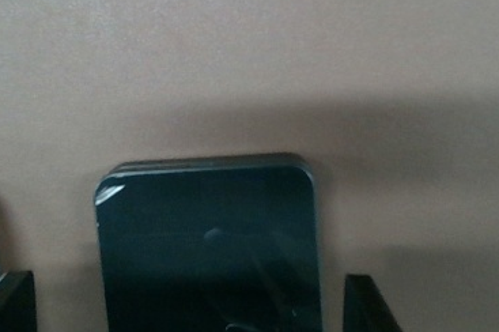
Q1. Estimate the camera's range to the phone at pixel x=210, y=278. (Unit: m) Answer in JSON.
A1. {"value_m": 0.171}

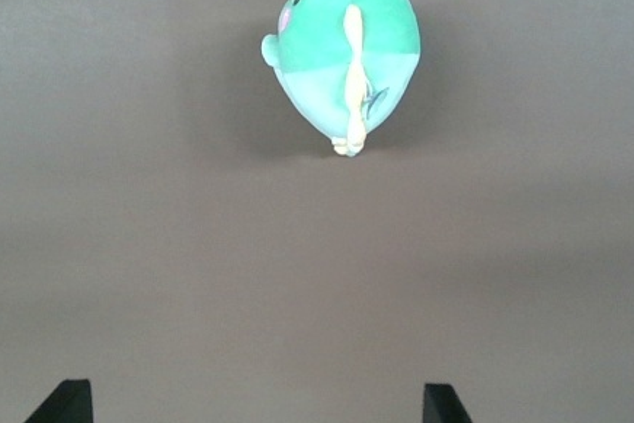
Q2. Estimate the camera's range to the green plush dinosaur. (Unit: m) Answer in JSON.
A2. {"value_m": 0.371}

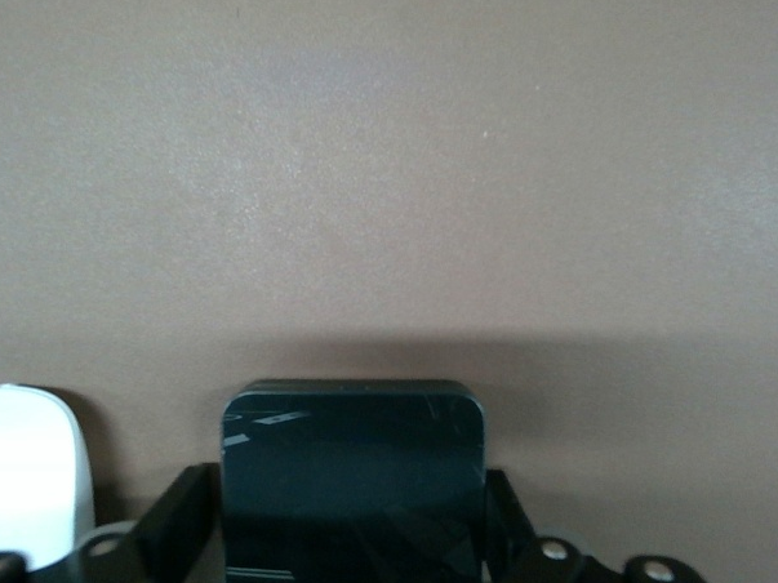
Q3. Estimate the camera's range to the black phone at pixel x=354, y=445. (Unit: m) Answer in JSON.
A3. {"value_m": 0.132}

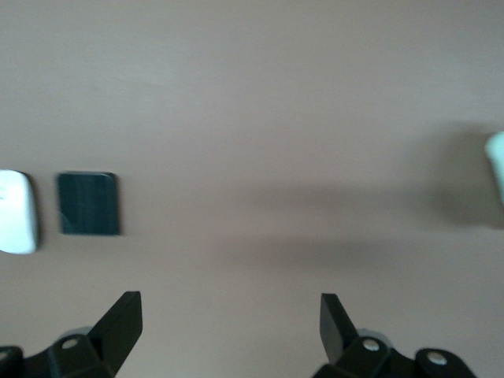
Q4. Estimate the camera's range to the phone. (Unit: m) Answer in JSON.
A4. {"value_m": 0.391}

